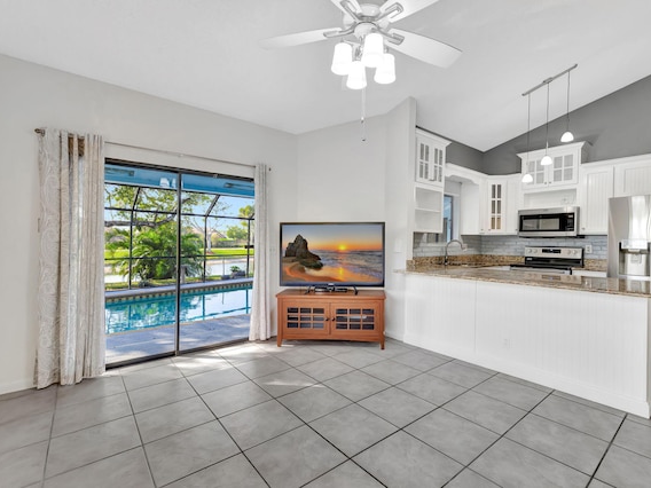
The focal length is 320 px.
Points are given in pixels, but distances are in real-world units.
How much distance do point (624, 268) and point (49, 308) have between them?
596 cm

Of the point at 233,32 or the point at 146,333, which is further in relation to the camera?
the point at 146,333

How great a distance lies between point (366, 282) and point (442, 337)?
108cm

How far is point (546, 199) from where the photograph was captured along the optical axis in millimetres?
4889

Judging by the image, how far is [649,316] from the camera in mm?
2216

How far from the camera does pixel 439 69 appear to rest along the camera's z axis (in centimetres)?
324

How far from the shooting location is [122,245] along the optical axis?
6.22 m

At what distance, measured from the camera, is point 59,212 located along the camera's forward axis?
2876mm

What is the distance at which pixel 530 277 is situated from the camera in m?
3.01

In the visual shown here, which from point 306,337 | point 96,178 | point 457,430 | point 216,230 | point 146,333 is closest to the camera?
point 457,430

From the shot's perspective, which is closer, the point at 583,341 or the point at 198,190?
the point at 583,341

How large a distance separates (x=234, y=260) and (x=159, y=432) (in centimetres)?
526

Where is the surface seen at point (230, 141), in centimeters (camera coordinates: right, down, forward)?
(-114, -125, 396)

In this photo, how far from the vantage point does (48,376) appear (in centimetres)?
285

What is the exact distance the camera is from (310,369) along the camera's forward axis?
10.5 ft

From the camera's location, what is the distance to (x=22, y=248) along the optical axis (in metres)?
2.81

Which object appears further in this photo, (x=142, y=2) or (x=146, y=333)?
(x=146, y=333)

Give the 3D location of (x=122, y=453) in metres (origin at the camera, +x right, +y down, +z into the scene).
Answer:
(-1.20, 1.24, 1.97)

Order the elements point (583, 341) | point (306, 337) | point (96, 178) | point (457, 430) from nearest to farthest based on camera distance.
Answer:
point (457, 430)
point (583, 341)
point (96, 178)
point (306, 337)

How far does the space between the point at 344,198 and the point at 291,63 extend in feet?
5.95

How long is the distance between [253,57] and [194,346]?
3.35 meters

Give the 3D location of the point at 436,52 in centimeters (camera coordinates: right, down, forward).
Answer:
(64, -110, 180)

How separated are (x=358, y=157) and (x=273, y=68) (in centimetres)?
161
